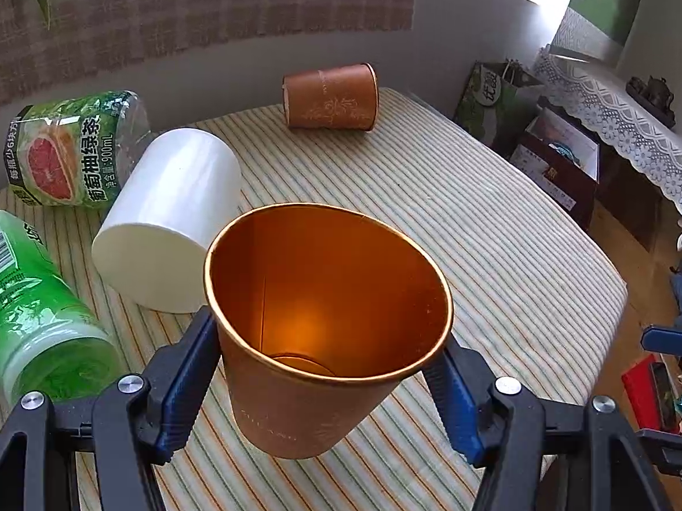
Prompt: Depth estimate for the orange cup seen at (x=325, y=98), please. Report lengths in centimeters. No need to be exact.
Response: I'd estimate 32cm.

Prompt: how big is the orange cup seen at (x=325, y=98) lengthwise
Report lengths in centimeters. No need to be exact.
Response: It measures roughly 9cm.

